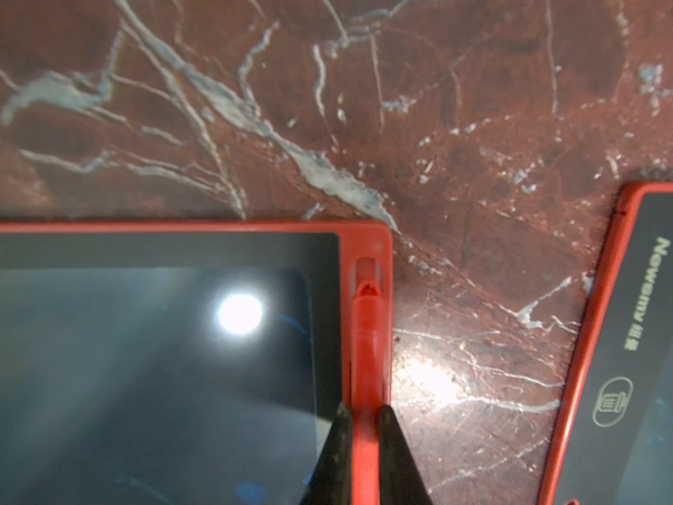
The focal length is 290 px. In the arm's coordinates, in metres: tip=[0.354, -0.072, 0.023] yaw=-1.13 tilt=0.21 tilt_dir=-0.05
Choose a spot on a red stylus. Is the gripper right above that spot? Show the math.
Red stylus: at (367, 350)
Going straight down, the gripper lands at: (364, 417)
Gap right in the image ~ 0.001 m
Gap up in the image ~ 0.025 m
Image right, in the arm's axes = (cos(yaw), sin(yaw)) = (cos(-1.13), sin(-1.13)) = (0.427, -0.904)
Image up, in the arm's axes = (-sin(yaw), cos(yaw)) = (0.904, 0.427)
Move = gap right * image right + gap up * image up = 0.001 * (0.427, -0.904) + 0.025 * (0.904, 0.427) = (0.023, 0.010) m
New position = tip + move = (0.354, -0.072) + (0.023, 0.010) = (0.377, -0.062) m
Distance to move = sqrt(0.023**2 + 0.010**2) = 0.025 m
Lined up (within 0.02 m)? 0.025 >= 0.02, so no
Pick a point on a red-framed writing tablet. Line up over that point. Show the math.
Red-framed writing tablet: at (131, 376)
Going straight down, the gripper lands at: (364, 417)
Gap right in the image ~ -0.072 m
Gap up in the image ~ 0.016 m
Image right, in the arm's axes = (cos(yaw), sin(yaw)) = (cos(-1.13), sin(-1.13)) = (0.427, -0.904)
Image up, in the arm's axes = (-sin(yaw), cos(yaw)) = (0.904, 0.427)
Move = gap right * image right + gap up * image up = -0.072 * (0.427, -0.904) + 0.016 * (0.904, 0.427) = (-0.016, 0.072) m
New position = tip + move = (0.354, -0.072) + (-0.016, 0.072) = (0.338, 0.000) m
Distance to move = sqrt((-0.016)**2 + 0.072**2) = 0.074 m
Lined up to begin with (within 0.02 m)? 0.074 >= 0.02, so no
